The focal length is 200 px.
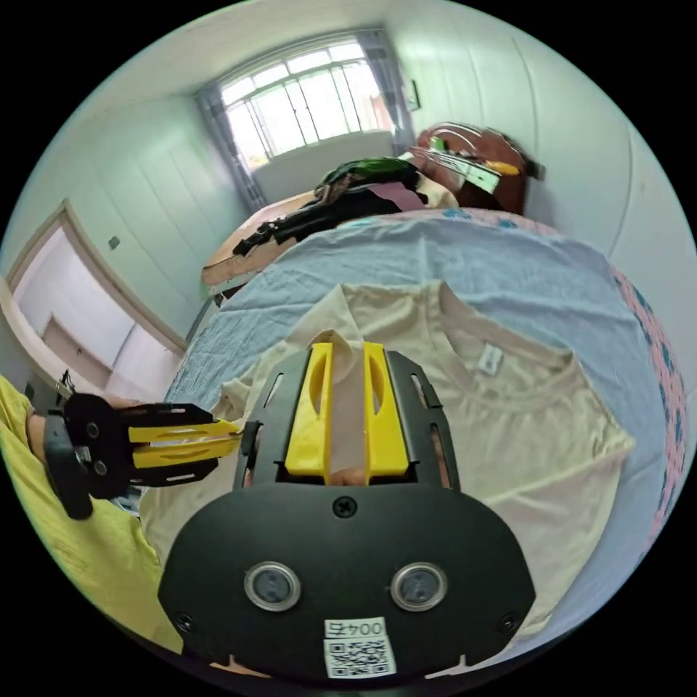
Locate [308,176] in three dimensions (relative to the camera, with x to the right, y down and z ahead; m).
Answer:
(-0.685, -3.037, 2.661)

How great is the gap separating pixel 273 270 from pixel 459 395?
2.269 feet

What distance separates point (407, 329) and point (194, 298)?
3.389m

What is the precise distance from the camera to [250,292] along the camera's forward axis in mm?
620

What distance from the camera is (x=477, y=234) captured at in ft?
1.580

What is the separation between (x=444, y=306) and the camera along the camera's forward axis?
35.1cm

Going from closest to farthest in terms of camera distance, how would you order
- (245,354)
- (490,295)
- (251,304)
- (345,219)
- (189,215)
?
(490,295)
(245,354)
(251,304)
(345,219)
(189,215)

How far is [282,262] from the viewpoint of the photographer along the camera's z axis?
68.0cm

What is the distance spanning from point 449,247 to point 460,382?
42.3 cm

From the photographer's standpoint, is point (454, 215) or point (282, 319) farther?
point (454, 215)

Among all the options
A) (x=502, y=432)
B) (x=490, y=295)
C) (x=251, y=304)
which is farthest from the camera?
(x=251, y=304)

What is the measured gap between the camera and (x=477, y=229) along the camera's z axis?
1.592 ft

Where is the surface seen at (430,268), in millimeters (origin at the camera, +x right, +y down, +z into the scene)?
(207, -216, 466)

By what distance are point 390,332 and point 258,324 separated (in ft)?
1.161

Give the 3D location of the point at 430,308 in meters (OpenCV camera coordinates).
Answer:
(0.152, -0.084, 0.354)

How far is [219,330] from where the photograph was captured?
0.556 metres

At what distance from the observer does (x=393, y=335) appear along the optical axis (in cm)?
36.4

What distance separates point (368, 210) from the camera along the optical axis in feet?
4.831

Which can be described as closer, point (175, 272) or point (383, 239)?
point (383, 239)

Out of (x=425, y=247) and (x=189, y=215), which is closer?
(x=425, y=247)

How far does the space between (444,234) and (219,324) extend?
2.503 feet

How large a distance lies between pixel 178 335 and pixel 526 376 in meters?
3.478

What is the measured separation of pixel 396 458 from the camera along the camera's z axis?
0.062m
